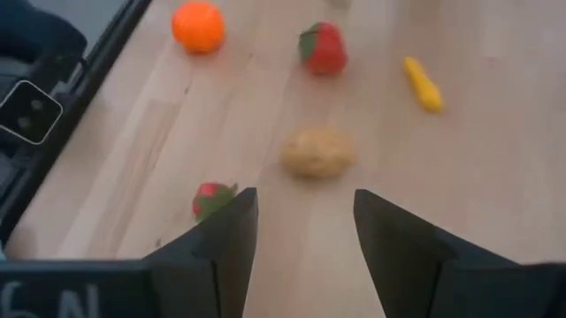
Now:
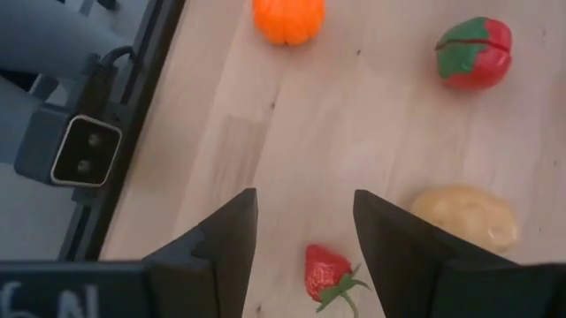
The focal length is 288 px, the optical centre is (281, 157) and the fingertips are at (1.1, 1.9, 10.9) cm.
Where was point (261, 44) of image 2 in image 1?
[181, 52]
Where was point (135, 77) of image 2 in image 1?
[83, 77]
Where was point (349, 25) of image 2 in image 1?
[245, 39]
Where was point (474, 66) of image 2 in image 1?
[316, 50]
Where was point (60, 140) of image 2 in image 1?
[6, 93]
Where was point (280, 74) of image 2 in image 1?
[193, 71]
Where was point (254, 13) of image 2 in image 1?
[172, 27]
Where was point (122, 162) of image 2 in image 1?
[60, 138]
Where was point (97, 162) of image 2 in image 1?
[37, 124]
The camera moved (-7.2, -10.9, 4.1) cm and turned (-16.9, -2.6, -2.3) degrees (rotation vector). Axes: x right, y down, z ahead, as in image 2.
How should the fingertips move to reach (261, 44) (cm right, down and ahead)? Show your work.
In image 1: (181, 52)
Lens distortion: small
Corrected for the turn = (181, 52) rotated by (16.9, 2.6, 2.3) degrees = (186, -61)
Shift in y = -61 − 44 = -105 px
Pixels from centre = -61 − 157 = -218 px
Depth = (focal length × move down − pixels from centre × move ahead) / shift = (288 × (-10.9) − (-218) × 4.1) / (-105) = (-3139.2 − (-893.8)) / (-105) = -2245.4 / (-105) = 21.4 cm
Right of the camera = (x − centre x) × depth / focal length = (261 − 281) × 21.4 / 288 = -1.5 cm
Down from the camera = (y − centre y) × depth / focal length = (44 − 157) × 21.4 / 288 = -8.4 cm
From the fingertips = (right, down, depth) − fingertips = (-1.5, -8.4, 21.4) − (1.1, 1.9, 10.9) = (-2.6, -10.3, 10.5) cm
Would the fingertips close on that exact spot? no
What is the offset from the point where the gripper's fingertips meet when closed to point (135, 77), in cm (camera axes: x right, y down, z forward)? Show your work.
In image 1: (83, 77)
Lens distortion: small
Corrected for the turn = (83, 77) rotated by (16.9, 2.6, 2.3) degrees = (81, -30)
Shift in y = -30 − 77 = -107 px
Pixels from centre = -30 − 157 = -187 px
Depth = (focal length × move down − pixels from centre × move ahead) / shift = (288 × (-10.9) − (-187) × 4.1) / (-107) = (-3139.2 − (-766.7)) / (-107) = -2372.5 / (-107) = 22.2 cm
Right of the camera = (x − centre x) × depth / focal length = (135 − 281) × 22.2 / 288 = -11.3 cm
Down from the camera = (y − centre y) × depth / focal length = (77 − 157) × 22.2 / 288 = -6.2 cm
From the fingertips = (right, down, depth) − fingertips = (-11.3, -6.2, 22.2) − (1.1, 1.9, 10.9) = (-12.4, -8.1, 11.3) cm
Would the fingertips close on that exact spot? no
